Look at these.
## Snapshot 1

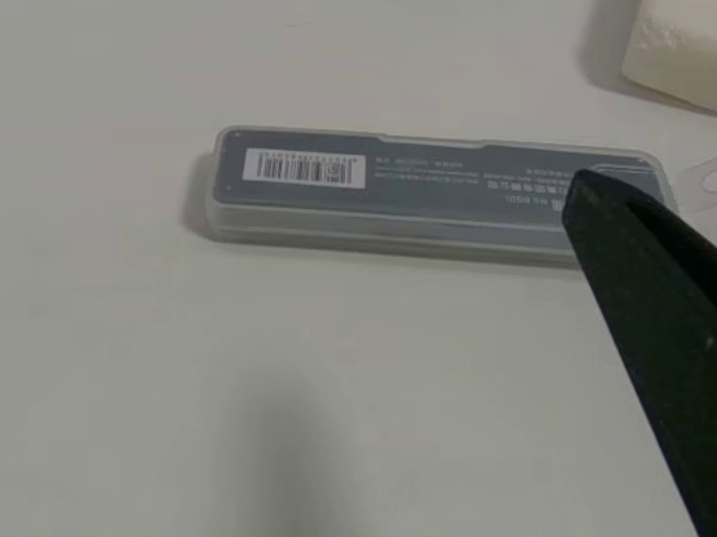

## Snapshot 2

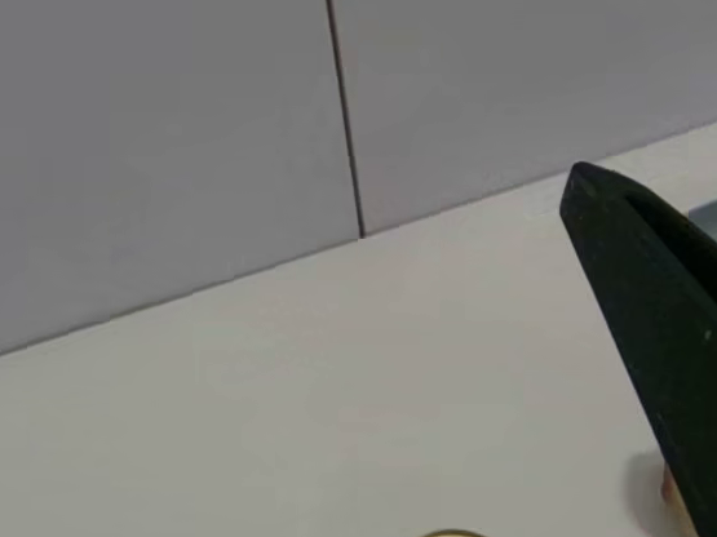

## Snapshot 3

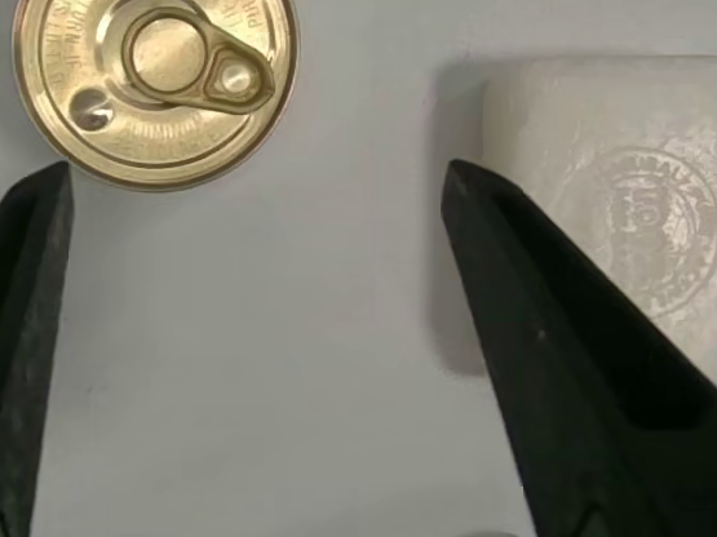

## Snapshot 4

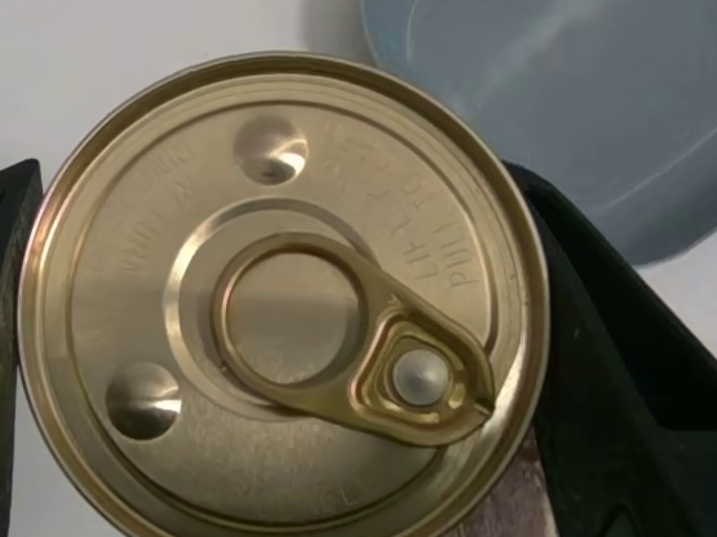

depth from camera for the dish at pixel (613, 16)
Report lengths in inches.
11.6 inches
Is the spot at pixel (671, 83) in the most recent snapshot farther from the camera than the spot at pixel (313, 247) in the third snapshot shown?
yes
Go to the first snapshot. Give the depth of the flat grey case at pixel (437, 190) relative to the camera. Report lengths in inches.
9.1 inches
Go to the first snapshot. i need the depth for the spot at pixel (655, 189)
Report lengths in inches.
9.6 inches
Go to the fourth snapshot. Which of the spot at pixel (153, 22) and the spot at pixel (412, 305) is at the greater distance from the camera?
the spot at pixel (153, 22)
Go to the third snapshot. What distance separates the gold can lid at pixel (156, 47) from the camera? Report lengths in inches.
7.3 inches
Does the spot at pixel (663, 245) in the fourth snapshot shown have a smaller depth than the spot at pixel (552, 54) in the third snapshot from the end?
yes
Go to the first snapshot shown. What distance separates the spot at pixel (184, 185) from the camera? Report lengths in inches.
9.7 inches
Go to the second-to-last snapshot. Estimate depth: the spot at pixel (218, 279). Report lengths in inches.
9.1 inches
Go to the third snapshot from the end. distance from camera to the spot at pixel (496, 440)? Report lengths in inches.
20.2 inches
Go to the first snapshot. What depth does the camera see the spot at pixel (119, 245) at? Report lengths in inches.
9.0 inches
